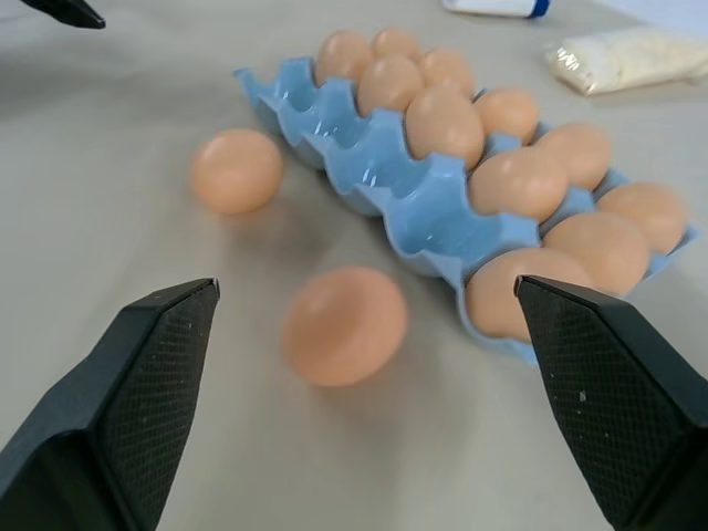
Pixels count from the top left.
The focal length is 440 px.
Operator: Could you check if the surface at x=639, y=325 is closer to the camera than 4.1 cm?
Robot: no
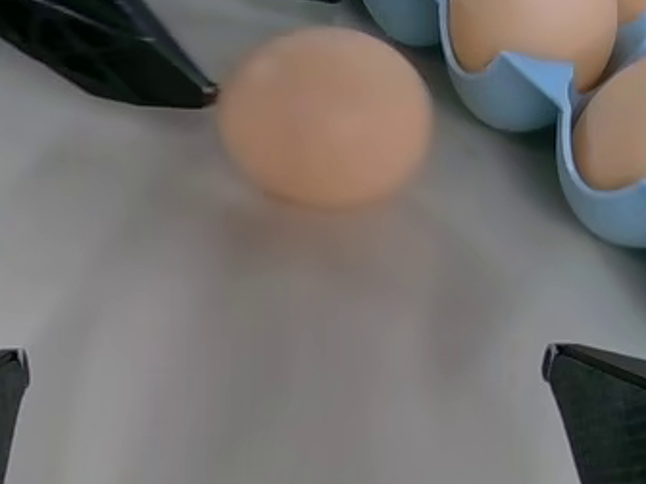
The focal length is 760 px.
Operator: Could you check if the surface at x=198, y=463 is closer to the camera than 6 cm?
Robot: no
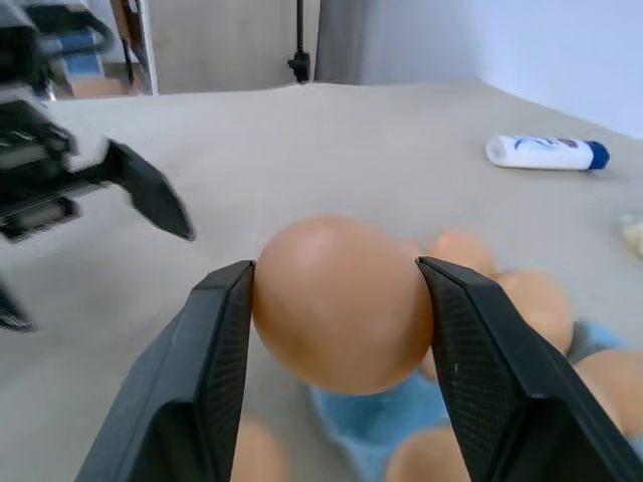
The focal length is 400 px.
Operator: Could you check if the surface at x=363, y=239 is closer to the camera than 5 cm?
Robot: no
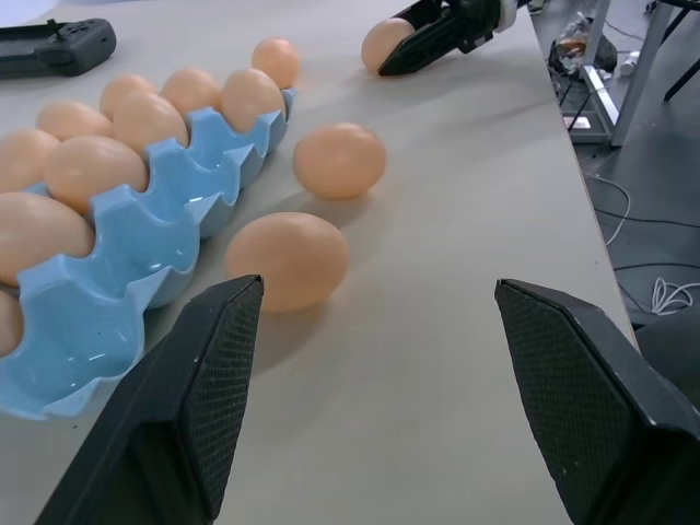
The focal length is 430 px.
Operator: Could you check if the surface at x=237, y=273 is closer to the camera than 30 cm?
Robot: yes
